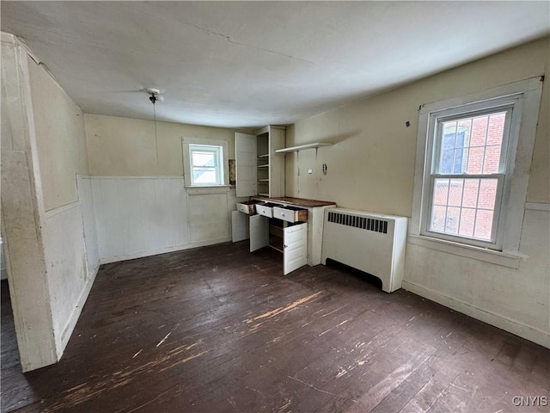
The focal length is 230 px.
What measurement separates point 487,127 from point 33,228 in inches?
146

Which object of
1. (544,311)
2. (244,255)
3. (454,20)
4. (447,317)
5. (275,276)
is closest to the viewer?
(454,20)

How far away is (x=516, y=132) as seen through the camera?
1820 mm

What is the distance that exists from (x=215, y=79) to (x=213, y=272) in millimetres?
2455

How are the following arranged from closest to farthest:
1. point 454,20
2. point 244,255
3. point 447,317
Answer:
1. point 454,20
2. point 447,317
3. point 244,255

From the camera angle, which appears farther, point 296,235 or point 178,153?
point 178,153

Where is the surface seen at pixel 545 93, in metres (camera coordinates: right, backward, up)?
(2.02, -1.68, 0.84)

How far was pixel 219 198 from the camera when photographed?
4590mm

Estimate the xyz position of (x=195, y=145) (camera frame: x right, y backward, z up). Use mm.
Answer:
(-1509, -4273, 1150)

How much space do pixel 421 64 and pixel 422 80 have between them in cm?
43

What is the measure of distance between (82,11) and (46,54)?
2.62ft

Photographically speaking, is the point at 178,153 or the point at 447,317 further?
the point at 178,153

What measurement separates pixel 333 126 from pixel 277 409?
11.0 feet

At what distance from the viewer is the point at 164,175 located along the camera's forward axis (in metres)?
3.99

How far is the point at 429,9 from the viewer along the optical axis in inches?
52.7

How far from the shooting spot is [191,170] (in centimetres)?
424

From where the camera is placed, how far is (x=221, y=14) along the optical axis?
1354 millimetres

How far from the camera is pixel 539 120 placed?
1714mm

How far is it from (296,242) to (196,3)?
2.66 metres

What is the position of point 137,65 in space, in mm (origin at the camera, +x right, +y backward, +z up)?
(-1191, -1956, 1221)

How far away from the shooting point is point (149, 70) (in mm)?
2057

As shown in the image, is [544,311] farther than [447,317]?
No

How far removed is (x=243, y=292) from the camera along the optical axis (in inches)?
105
